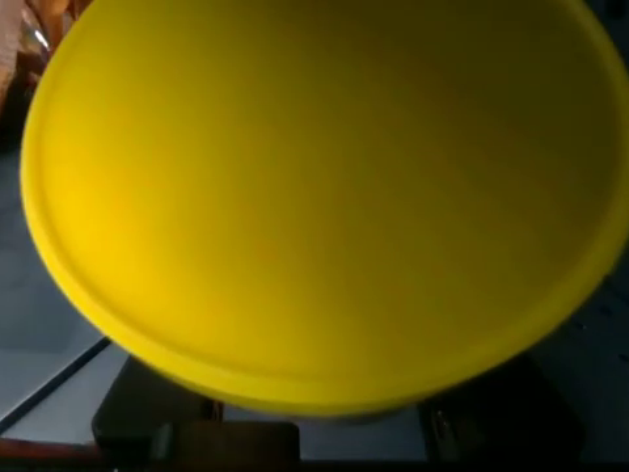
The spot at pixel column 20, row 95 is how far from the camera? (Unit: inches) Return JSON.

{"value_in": 12.5}

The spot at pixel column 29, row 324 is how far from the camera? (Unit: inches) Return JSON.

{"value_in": 10.1}

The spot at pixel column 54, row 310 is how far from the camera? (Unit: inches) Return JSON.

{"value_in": 10.4}

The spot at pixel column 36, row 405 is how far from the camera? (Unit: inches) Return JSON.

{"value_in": 9.2}

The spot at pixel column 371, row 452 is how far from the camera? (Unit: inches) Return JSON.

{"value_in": 8.4}

